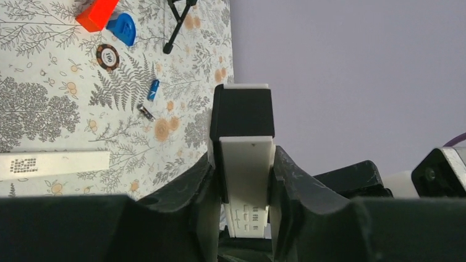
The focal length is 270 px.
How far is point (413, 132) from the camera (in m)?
0.72
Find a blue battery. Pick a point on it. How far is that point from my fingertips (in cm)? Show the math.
Where the fingertips would meet: pixel (248, 150), depth ≈ 14.9 cm
Blue battery: pixel (154, 87), depth ≈ 49.3 cm
Forward = object depth - fingertip depth = 49.3 - 14.9 = 34.4 cm
Right of the fingertips ≈ -18.1 cm
Down from the fingertips ≈ -7.3 cm
Distance = √(forward² + right² + down²) = √(34.4² + (-18.1)² + (-7.3)²) = 39.6 cm
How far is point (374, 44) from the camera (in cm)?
73.3
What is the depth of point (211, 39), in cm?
71.3
